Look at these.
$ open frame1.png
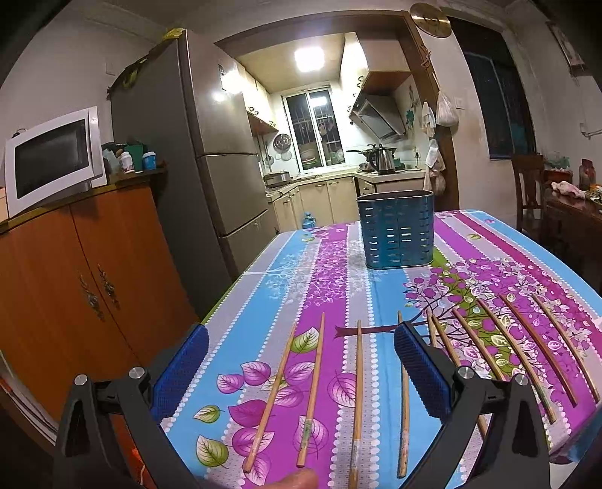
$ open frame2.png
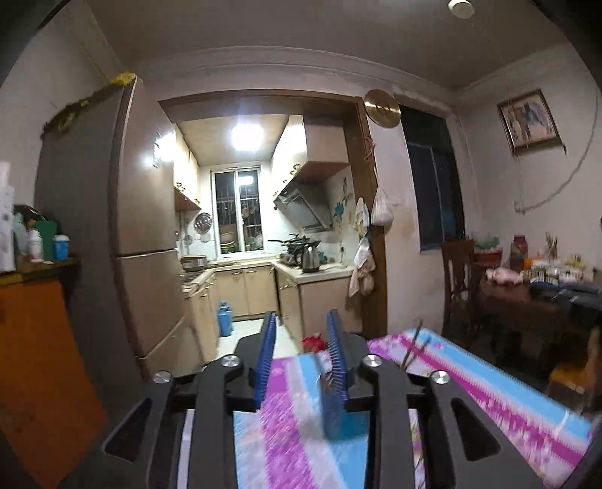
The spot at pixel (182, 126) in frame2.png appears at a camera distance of 1874 mm.
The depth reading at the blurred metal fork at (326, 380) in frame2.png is 350 mm.
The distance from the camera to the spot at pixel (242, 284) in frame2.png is 3051 mm.
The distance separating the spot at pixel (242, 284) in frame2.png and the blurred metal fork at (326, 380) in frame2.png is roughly 2829 mm.
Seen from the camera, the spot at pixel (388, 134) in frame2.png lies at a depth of 1543 mm.
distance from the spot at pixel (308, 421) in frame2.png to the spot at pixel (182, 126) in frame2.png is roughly 2535 mm
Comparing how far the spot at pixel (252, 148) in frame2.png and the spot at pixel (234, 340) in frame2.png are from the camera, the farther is the spot at pixel (252, 148) in frame2.png.
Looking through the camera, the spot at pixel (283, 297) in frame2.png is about 2517 mm away.
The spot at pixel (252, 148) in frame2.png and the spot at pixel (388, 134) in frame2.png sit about 1970 mm from each other.
